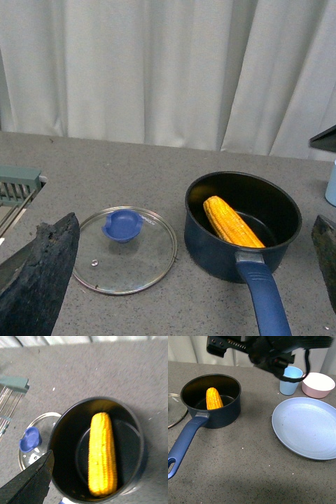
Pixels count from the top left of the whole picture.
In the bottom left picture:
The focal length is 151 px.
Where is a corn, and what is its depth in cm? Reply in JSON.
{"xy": [101, 452], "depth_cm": 26.2}
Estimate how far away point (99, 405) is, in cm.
28.5
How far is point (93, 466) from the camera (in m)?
0.257
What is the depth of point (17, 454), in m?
0.424
